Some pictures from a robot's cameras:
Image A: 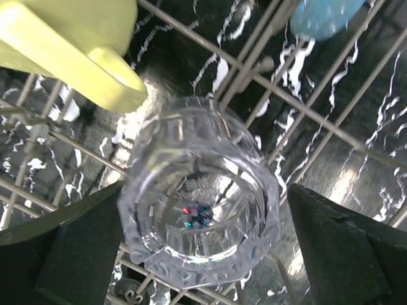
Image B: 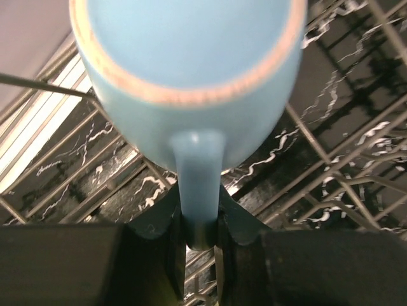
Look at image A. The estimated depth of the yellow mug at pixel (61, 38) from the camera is 11 cm.
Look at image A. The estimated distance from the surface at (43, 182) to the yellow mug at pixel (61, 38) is 18 cm.
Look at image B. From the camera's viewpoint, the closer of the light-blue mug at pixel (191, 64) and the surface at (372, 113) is the light-blue mug at pixel (191, 64).
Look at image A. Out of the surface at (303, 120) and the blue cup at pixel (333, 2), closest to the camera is the blue cup at pixel (333, 2).
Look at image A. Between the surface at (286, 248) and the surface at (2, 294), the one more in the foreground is the surface at (2, 294).
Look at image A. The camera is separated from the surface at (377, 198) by 24 cm.
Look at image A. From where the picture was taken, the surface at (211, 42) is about 22 cm away.
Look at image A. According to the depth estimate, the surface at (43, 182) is 25 cm from the camera.
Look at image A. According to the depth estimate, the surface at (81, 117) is 24 cm from the camera.
